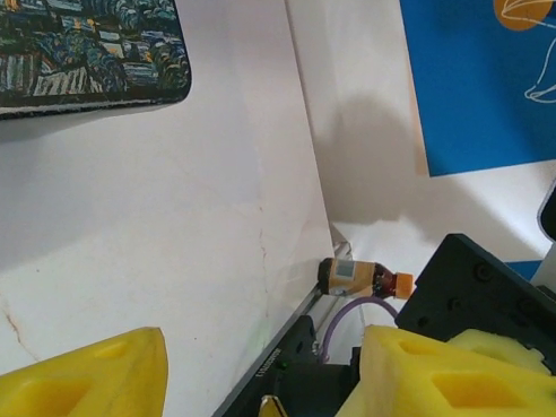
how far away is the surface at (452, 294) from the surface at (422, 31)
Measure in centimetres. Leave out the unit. 49.4
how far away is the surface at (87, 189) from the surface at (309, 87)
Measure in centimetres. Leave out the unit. 45.2
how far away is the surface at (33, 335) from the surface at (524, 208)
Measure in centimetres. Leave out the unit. 56.0
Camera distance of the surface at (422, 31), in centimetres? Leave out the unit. 55.8
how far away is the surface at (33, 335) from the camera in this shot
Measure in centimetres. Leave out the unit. 19.0
